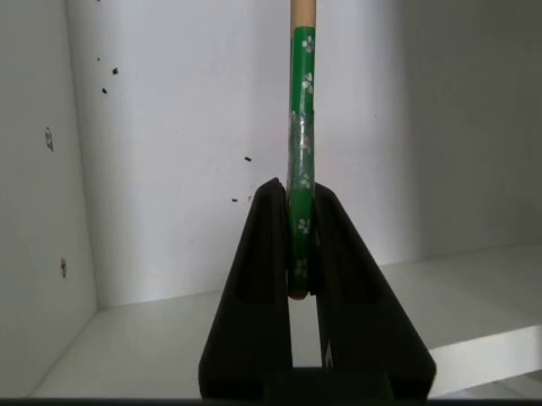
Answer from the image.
1. For this image, determine the depth of point (95, 21).
a: 99.7 centimetres b: 11.1 centimetres c: 23.1 centimetres d: 47.9 centimetres
c
2. In this image, is point (447, 122) over 61 centimetres away from the camera?
a: Yes b: No
b
3. I need to know: is point (248, 16) over 30 centimetres from the camera?
a: Yes b: No
b
4. Can you measure point (51, 86) to point (424, 253)?
a: 10.8 centimetres b: 25.3 centimetres c: 16.5 centimetres
b
5. Of the two, point (40, 289) and point (306, 202), which is closest to the camera?
a: point (306, 202) b: point (40, 289)
a
6. Please report the distance between the lens and point (424, 253).
a: 26.0 centimetres b: 53.9 centimetres
a
